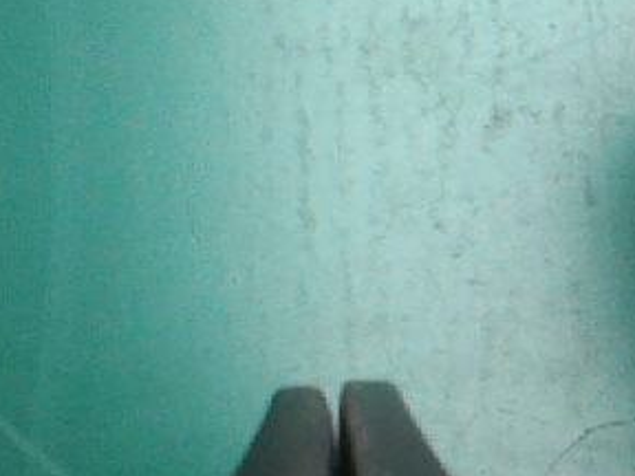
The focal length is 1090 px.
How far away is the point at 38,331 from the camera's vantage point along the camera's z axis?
278 millimetres

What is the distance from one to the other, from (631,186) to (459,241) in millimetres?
51

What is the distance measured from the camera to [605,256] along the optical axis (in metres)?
0.295

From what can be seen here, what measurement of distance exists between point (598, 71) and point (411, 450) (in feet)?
0.729

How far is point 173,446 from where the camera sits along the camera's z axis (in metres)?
0.278

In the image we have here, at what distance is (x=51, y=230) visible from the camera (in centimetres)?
28.1

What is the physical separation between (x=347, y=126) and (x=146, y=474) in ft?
0.340

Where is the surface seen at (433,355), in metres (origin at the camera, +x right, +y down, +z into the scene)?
(0.030, 0.031, 0.287)

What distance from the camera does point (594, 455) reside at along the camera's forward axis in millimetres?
288

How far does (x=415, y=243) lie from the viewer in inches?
11.44

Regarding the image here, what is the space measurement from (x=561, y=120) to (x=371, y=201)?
5.8cm

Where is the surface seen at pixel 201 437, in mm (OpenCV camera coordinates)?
(-29, 50, 279)

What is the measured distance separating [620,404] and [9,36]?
188 millimetres

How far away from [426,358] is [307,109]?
0.073m

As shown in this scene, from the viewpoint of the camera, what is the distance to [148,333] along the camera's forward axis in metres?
0.281

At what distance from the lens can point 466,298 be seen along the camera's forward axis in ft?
0.952

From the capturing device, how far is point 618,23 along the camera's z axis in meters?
0.304

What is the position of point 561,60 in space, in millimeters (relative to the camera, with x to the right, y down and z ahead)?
(68, -49, 301)
